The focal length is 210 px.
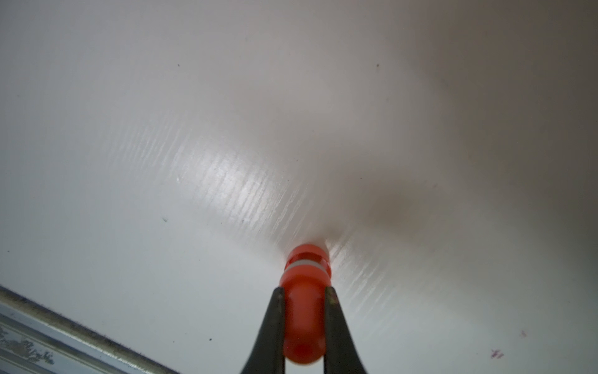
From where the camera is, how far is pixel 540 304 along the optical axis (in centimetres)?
12.8

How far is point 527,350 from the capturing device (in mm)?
137

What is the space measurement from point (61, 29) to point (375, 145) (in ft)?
0.51

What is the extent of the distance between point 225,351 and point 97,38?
0.18 m

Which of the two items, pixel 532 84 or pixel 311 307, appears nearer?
pixel 311 307

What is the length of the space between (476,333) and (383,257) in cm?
8.3

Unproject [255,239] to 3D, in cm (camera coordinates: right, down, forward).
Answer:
(-2.7, 3.0, 12.0)

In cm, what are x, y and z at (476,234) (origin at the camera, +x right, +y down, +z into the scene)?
(9.7, 2.7, 11.7)

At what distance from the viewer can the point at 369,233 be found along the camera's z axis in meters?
0.12

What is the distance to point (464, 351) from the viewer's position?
0.451ft

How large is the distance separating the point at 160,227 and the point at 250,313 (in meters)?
0.07

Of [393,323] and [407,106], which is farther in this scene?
[393,323]

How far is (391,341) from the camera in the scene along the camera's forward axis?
0.14 metres

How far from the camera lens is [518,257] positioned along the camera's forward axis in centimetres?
12.1

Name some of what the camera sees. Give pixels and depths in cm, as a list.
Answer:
- stamp (304, 281): 8.7 cm
- table (226, 181): 11.1 cm

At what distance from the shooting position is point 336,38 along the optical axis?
9.5 cm

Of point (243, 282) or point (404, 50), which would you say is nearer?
point (404, 50)

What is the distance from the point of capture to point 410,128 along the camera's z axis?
0.10 meters
